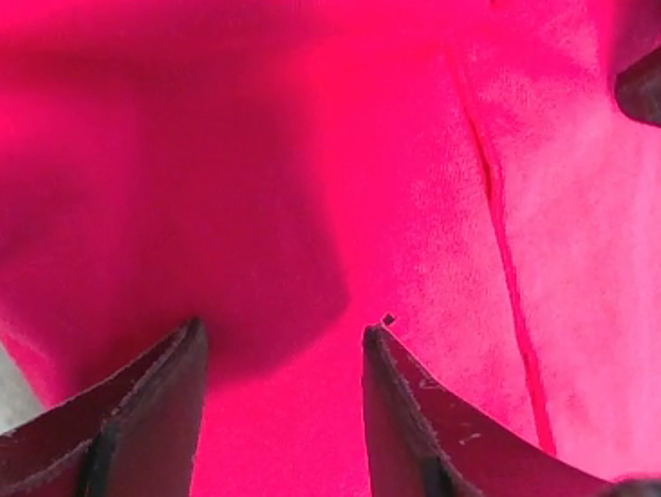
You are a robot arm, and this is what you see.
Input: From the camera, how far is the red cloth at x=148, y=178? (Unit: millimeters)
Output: 135 millimeters or so.
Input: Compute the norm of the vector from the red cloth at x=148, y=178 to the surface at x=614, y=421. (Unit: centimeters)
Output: Looks like 17.3 centimeters.
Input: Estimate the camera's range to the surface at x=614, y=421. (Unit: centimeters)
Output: Close to 23.0 centimeters.
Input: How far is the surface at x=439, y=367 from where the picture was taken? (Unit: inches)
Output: That's 7.3 inches.
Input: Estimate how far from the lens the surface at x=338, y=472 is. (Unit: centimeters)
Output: Roughly 17.8 centimeters from the viewpoint.
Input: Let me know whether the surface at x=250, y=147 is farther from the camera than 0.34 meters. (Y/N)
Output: N
